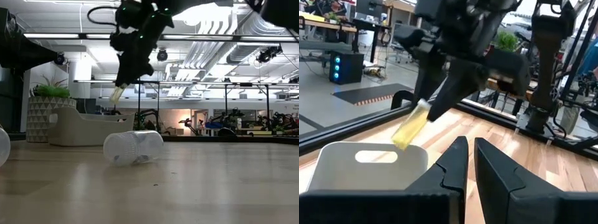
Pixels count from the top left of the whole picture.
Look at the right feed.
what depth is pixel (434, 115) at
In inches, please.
9.9

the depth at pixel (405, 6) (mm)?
4371

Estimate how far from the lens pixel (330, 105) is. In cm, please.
268.3

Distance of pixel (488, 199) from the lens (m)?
0.083

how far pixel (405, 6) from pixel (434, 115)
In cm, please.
473.4

